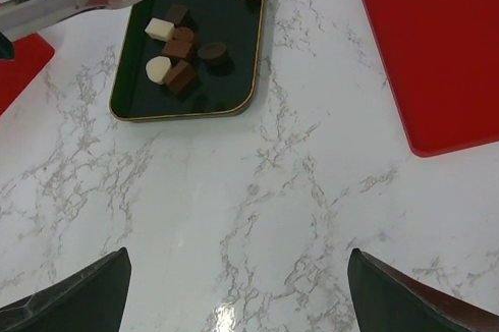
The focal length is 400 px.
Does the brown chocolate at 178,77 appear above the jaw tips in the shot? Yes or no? Yes.
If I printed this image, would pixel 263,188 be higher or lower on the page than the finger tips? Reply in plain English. Pixel 263,188 is higher in the image.
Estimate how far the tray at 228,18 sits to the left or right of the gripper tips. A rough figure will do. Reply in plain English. Close to 1cm left.
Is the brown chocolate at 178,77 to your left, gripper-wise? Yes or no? Yes
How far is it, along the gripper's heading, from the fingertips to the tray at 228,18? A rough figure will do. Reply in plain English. 42cm.
